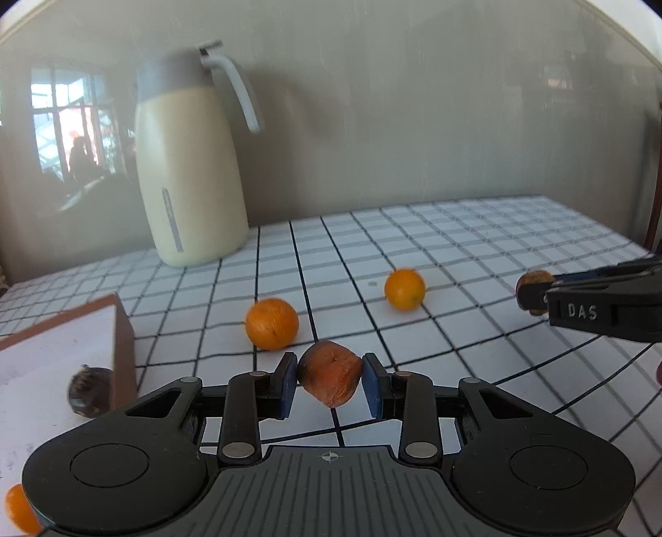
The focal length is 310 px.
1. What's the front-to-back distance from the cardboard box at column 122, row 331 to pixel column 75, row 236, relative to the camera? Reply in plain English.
About 23.1 centimetres.
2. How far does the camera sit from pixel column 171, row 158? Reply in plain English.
Close to 30.6 centimetres.
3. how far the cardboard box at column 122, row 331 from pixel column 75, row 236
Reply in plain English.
approx 40.3 centimetres
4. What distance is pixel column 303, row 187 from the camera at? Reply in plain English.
The camera is 49.3 centimetres from pixel column 303, row 187.
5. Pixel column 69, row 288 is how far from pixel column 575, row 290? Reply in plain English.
Estimated: 56.1 centimetres.
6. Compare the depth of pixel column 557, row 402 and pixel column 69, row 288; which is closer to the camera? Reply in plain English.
The nearer one is pixel column 557, row 402.
